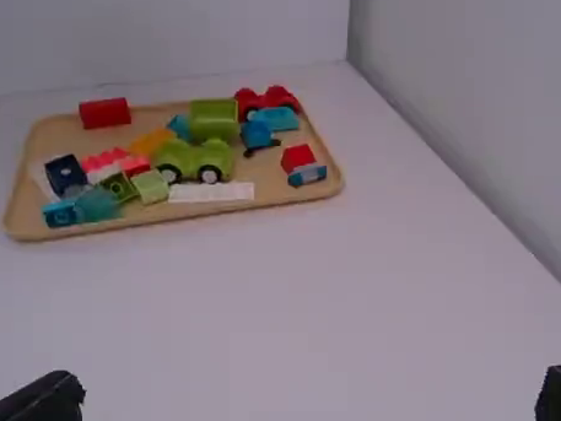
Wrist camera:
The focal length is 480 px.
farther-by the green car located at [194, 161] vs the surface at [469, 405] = 0.221 meters
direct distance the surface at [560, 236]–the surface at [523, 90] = 0.161 meters
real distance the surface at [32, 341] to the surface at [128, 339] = 0.079 meters
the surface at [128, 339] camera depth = 0.413 meters
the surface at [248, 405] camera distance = 0.363 meters
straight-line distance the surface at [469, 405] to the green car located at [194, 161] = 0.392 meters
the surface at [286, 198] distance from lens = 0.557 meters
